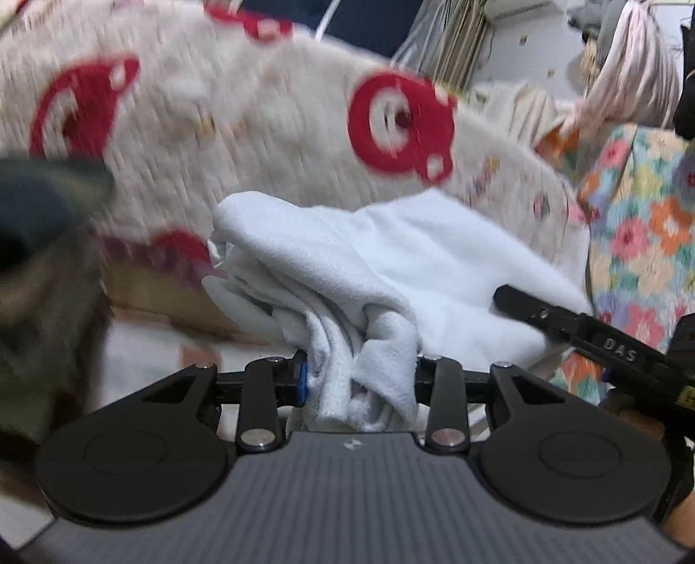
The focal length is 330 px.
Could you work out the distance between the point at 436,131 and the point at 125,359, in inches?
26 inches.
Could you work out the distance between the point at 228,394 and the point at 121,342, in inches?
18 inches.
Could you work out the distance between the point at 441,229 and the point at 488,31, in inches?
113 inches.
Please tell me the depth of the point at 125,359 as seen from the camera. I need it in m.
0.38 meters.
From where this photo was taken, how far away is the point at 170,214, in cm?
44 centimeters.
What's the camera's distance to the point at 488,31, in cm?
199 centimeters.
